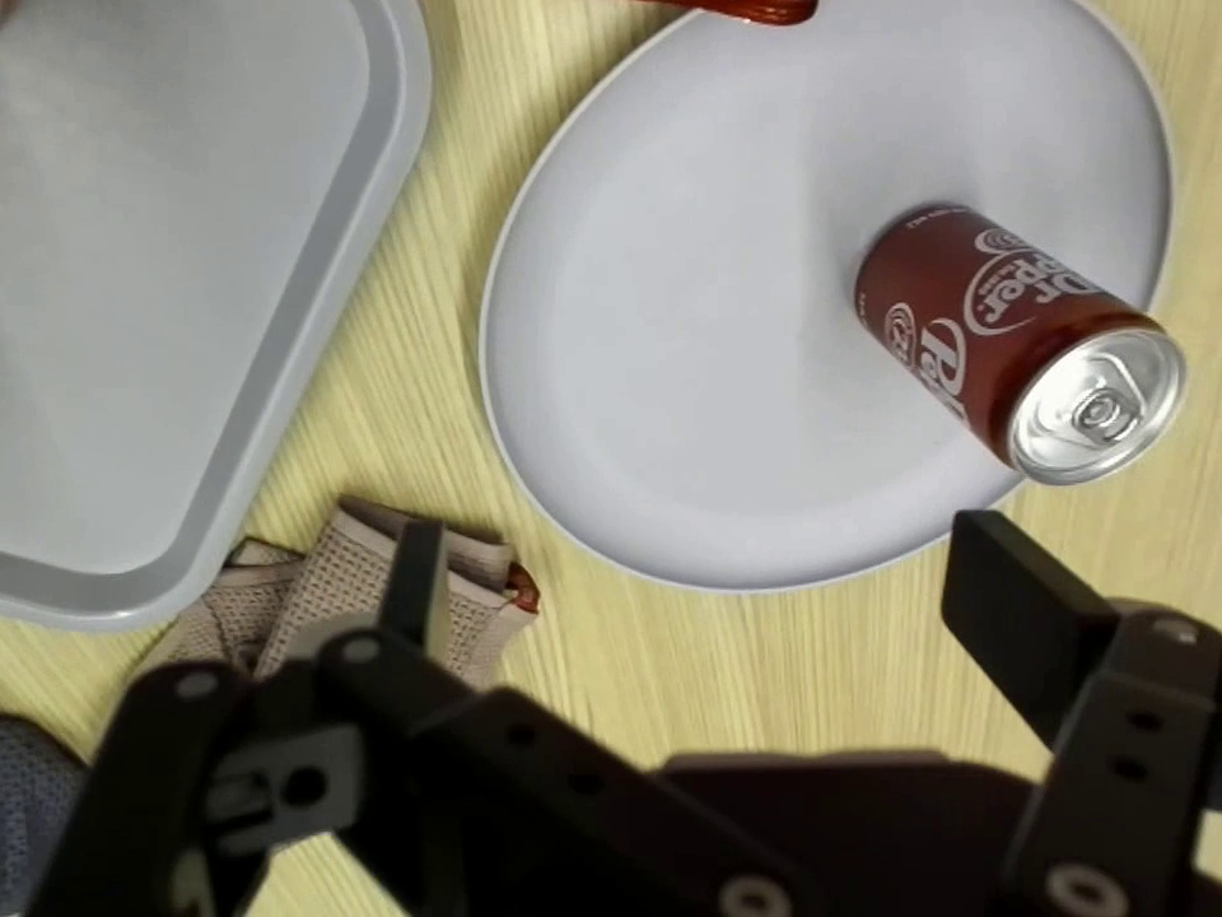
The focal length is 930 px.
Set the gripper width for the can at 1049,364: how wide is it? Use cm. 5.7 cm
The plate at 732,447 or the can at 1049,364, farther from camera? The plate
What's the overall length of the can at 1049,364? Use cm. 11.0 cm
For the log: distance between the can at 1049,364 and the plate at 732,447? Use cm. 14.8 cm
